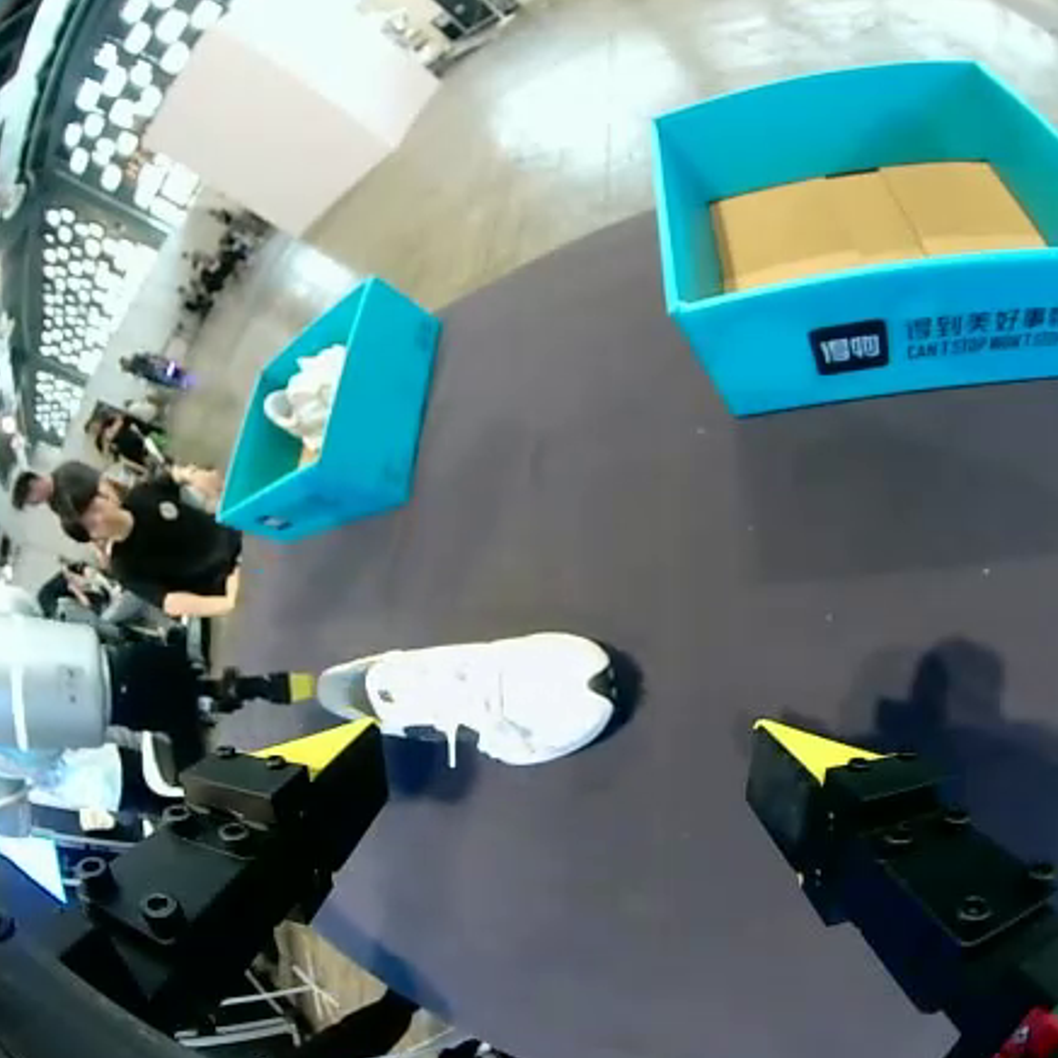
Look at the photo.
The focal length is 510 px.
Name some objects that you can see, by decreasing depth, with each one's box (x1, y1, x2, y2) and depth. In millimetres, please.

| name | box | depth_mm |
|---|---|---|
| blue box | [218, 278, 441, 540] | 569 |
| brown cardboard box | [712, 162, 1043, 293] | 404 |
| white shoe | [317, 632, 615, 767] | 363 |

